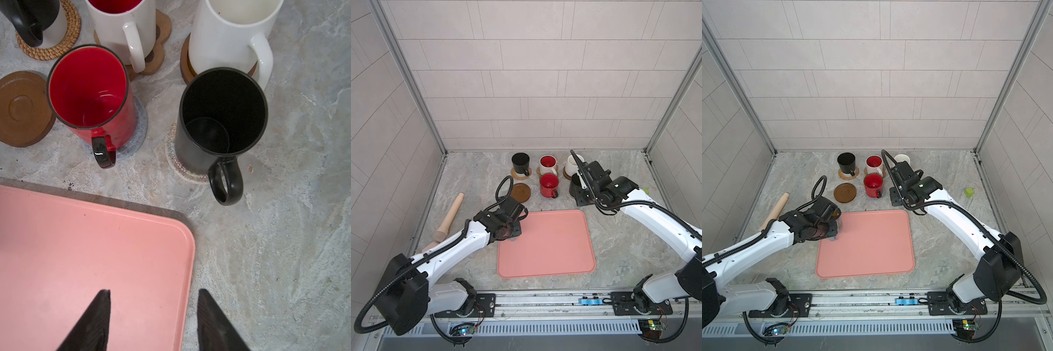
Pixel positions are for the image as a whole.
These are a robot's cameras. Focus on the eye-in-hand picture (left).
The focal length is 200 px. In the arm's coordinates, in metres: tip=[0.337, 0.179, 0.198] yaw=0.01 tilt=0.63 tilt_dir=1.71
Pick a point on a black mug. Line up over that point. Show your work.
Black mug: at (219, 121)
Going straight down, the gripper lands at: (158, 249)
Error right in the picture ~ 0.085 m
Error up in the picture ~ 0.163 m
Picture right, in the arm's axes = (cos(yaw), sin(yaw)) = (cos(0.01), sin(0.01)) = (1.000, 0.010)
Picture up, in the arm's axes = (-sin(yaw), cos(yaw)) = (-0.010, 1.000)
Move = error right * picture right + error up * picture up = 0.085 * (1.000, 0.010) + 0.163 * (-0.010, 1.000) = (0.083, 0.164) m
Target = tip + move = (0.337, 0.179) + (0.083, 0.164) = (0.420, 0.343) m
Distance to move = sqrt(0.083**2 + 0.164**2) = 0.184 m
Lined up before the move (within 0.02 m)? 0.184 >= 0.02, so no
